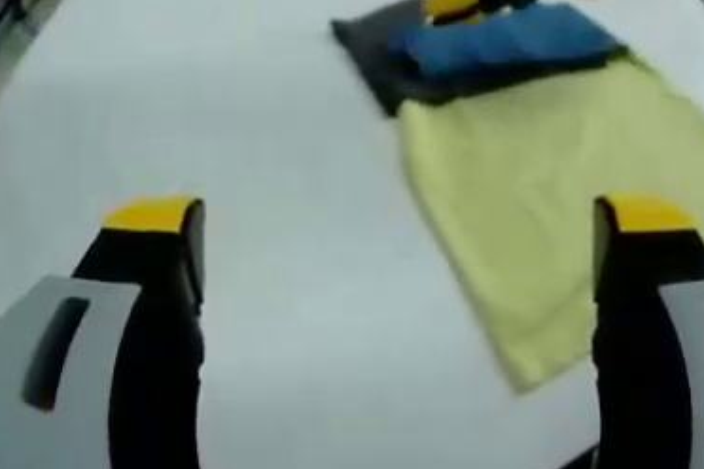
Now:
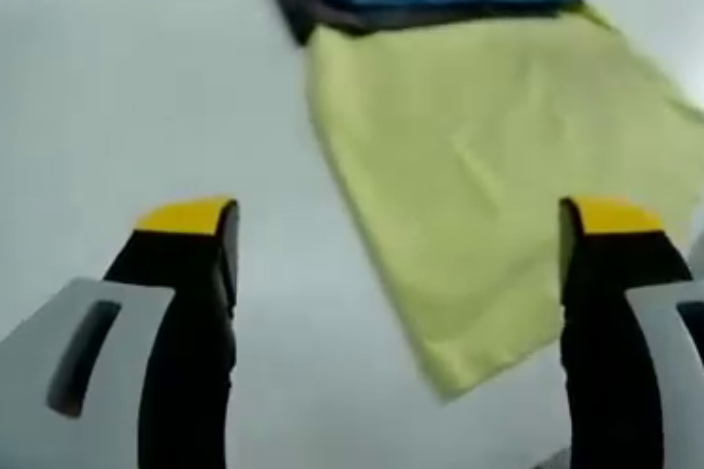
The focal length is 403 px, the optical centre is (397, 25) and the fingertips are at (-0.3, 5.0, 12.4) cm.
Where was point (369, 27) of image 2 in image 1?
[447, 96]
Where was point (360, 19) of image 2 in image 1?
[438, 89]
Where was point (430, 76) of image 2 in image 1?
[500, 134]
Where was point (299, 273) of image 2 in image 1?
[394, 307]
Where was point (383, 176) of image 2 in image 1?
[466, 226]
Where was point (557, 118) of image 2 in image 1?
[607, 159]
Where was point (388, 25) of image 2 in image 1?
[463, 92]
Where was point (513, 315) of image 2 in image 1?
[572, 322]
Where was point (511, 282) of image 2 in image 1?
[570, 298]
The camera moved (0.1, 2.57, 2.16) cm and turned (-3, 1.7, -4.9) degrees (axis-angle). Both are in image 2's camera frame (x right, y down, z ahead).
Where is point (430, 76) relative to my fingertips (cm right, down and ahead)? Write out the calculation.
Same point in image 1: (500, 134)
Lens distortion: too large to triangulate
Depth by eye ≈ 32.7 cm
Right of the camera = (x − centre x) × depth ÷ focal length = (430 − 397) × 32.7 ÷ 403 = 2.7 cm
Down from the camera = (y − centre y) × depth ÷ focal length = (76 − 25) × 32.7 ÷ 403 = 4.1 cm
Offset = (right, down, depth) − fingertips = (2.7, 4.1, 32.7) − (-0.3, 5.0, 12.4) = (3.0, -0.9, 20.3) cm
Would closing now pinch that exact spot? no
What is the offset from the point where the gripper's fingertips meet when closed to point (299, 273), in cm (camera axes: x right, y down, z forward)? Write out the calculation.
Same point in image 1: (394, 307)
Lens distortion: too large to triangulate
Depth by eye ≈ 17.2 cm
Right of the camera ≈ -4.9 cm
Down from the camera ≈ 12.5 cm
Offset = (right, down, depth) − fingertips = (-4.9, 12.5, 17.2) − (-0.3, 5.0, 12.4) = (-4.6, 7.5, 4.8) cm
Would closing now pinch that exact spot? no
